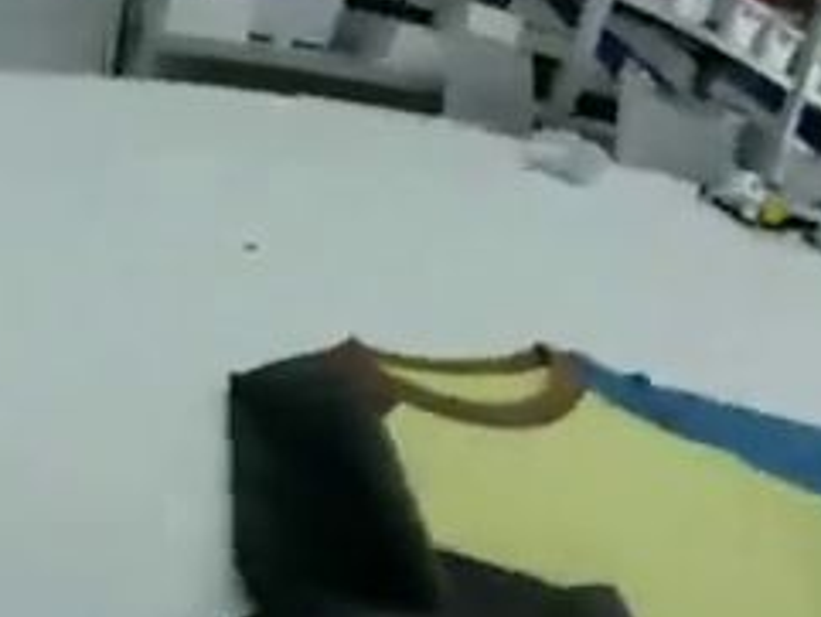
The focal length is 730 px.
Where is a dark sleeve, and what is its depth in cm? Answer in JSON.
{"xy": [328, 530], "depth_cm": 21.7}
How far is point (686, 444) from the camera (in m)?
0.365
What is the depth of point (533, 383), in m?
0.377
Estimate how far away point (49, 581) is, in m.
0.194
